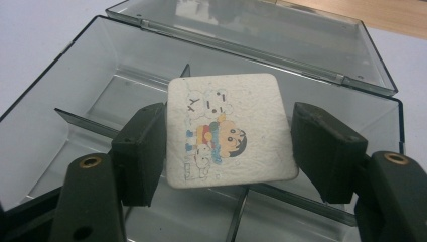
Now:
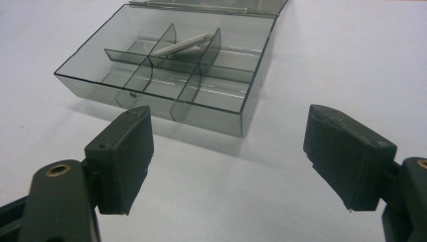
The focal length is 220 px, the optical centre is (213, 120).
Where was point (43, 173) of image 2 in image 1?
on the gripper
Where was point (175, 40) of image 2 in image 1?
hidden
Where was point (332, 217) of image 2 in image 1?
out of view
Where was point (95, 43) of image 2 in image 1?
[32, 104]
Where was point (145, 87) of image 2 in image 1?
hidden
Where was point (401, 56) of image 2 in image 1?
out of view
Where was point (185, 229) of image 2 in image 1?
out of view
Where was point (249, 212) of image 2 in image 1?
out of view
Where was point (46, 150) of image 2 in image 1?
out of view
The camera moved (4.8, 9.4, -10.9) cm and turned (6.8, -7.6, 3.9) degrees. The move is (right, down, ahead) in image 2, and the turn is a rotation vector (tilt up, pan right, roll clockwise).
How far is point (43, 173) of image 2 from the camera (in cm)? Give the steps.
Match in image 1: it moves with the camera, so can't triangulate
Estimated depth ≈ 6.4 cm
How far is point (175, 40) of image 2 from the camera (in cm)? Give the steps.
Match in image 1: hidden, so can't triangulate
Estimated depth ≈ 27.2 cm
